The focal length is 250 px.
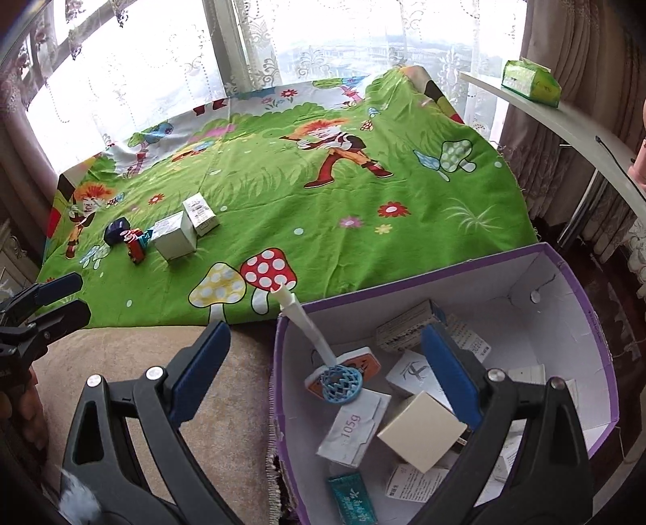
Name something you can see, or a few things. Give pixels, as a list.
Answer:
- purple box [573, 279]
- white shelf [573, 121]
- green tissue pack [530, 83]

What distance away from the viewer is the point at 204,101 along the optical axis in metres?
0.570

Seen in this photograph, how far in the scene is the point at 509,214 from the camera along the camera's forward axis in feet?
0.768

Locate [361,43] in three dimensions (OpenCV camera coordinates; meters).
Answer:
(0.096, -0.569, 0.501)

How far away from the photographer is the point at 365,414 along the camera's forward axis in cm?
15.5

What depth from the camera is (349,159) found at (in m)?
0.353

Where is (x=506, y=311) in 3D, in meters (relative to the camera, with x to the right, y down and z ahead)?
(0.246, 0.083, 0.270)

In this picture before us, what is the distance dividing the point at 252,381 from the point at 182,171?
16.98 inches

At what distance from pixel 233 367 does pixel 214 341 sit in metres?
0.102

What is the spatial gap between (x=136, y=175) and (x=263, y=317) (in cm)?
58.2

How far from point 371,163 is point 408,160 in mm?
56

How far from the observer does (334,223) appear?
0.266 meters

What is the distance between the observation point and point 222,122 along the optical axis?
21.83 inches

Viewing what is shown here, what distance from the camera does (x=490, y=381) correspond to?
0.207ft

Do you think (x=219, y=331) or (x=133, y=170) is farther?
(x=133, y=170)

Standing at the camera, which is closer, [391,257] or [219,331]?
[219,331]

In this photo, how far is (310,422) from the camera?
0.171 metres

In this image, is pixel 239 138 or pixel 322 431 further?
pixel 239 138
